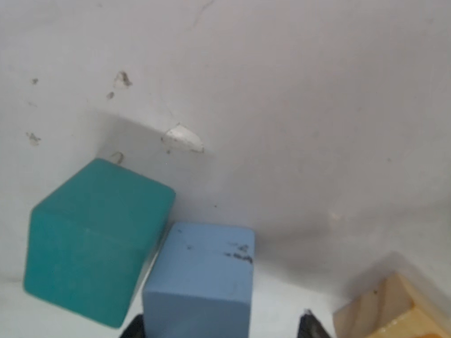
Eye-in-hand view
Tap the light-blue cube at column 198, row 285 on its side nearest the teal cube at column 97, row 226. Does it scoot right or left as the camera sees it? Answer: right
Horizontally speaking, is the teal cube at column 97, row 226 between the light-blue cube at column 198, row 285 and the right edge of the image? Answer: no
